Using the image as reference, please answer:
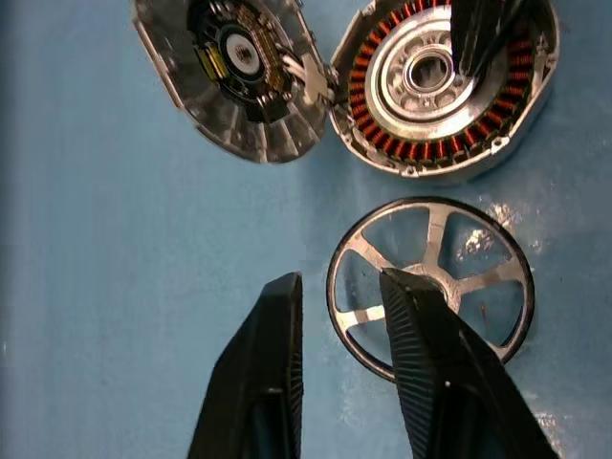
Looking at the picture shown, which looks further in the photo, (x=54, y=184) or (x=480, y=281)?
(x=54, y=184)

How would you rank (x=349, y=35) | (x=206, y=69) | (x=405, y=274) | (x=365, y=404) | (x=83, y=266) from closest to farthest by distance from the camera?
(x=405, y=274) < (x=206, y=69) < (x=349, y=35) < (x=365, y=404) < (x=83, y=266)

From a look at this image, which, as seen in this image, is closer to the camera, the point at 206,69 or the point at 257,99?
the point at 206,69

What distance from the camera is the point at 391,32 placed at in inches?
6.79

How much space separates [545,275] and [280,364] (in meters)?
0.145

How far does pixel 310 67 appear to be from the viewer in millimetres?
170

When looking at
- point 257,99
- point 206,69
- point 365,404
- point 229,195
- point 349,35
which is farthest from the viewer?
point 229,195

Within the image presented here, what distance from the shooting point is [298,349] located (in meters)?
0.080

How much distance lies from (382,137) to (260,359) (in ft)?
0.439

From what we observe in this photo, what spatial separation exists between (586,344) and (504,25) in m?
0.131

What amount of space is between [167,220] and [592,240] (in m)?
0.250

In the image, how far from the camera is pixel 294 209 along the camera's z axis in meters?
0.224

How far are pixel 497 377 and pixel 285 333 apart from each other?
1.52 inches

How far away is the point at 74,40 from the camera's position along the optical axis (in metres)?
0.345

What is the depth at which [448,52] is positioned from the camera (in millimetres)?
158

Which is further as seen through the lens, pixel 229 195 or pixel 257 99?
pixel 229 195

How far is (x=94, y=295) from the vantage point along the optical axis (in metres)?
0.310

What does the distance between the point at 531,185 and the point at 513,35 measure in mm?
63

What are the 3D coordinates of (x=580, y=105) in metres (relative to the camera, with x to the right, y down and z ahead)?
(0.118, -0.057, 0.158)

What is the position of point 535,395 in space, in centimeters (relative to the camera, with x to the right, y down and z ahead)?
(10.1, 6.9, 16.3)

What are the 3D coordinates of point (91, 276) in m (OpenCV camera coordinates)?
(-0.178, 0.033, 0.313)

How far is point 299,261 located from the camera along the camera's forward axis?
0.725 feet

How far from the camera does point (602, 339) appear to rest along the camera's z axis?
152 mm
